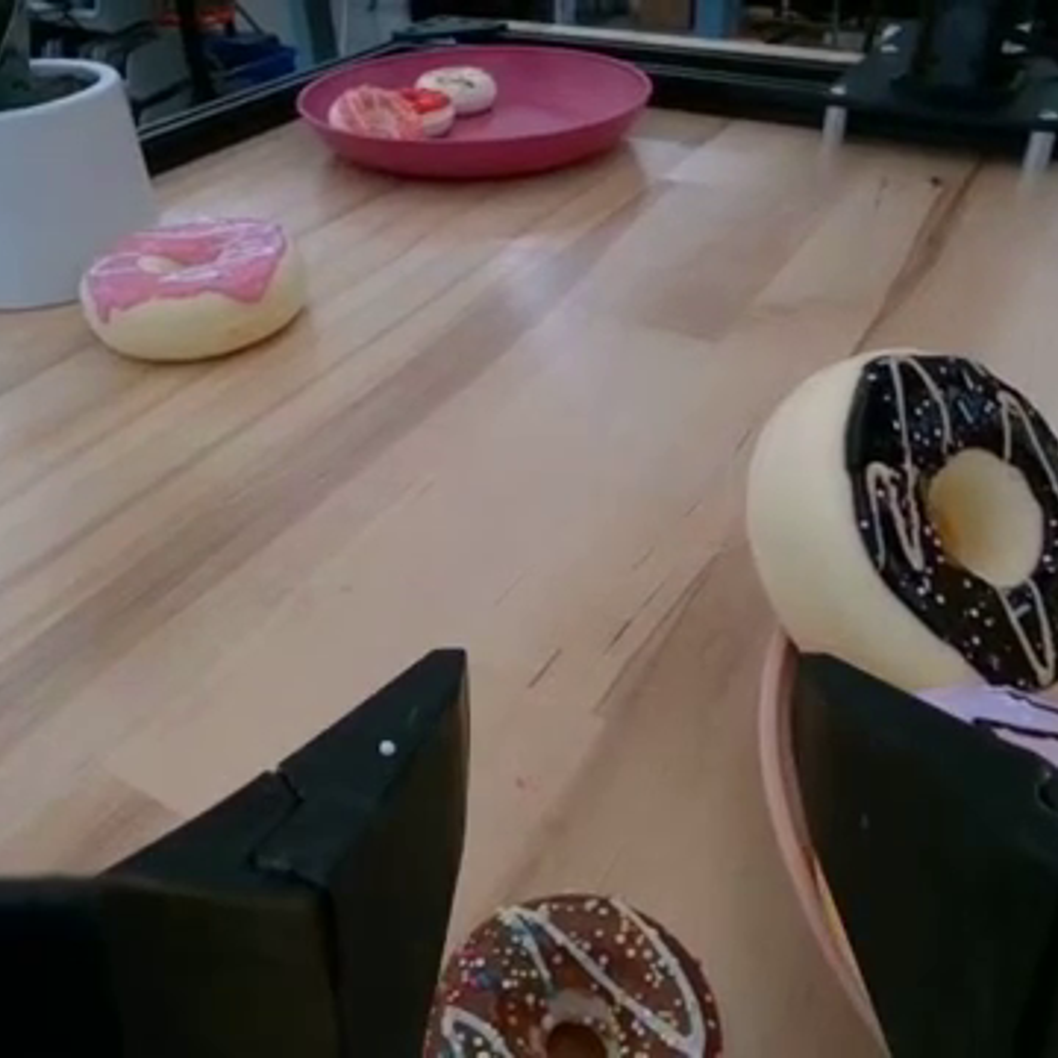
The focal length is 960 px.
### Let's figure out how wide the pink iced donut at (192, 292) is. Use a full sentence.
A grasp on the pink iced donut at (192, 292) requires a jaw opening of about 7.9 centimetres.

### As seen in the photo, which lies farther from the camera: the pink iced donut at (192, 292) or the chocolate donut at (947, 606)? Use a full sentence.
Of the pink iced donut at (192, 292) and the chocolate donut at (947, 606), the camera is farther from the pink iced donut.

